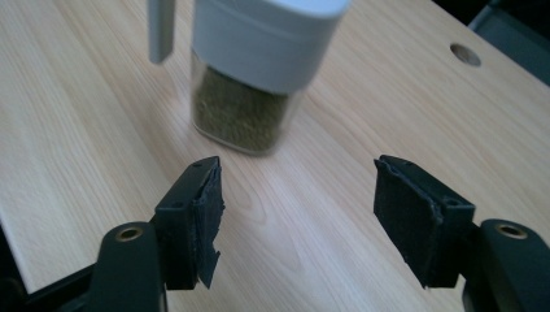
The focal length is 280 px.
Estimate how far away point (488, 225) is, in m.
0.064
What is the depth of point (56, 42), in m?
0.221
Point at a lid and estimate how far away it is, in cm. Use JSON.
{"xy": [262, 38], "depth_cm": 13.3}
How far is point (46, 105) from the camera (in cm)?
19.0
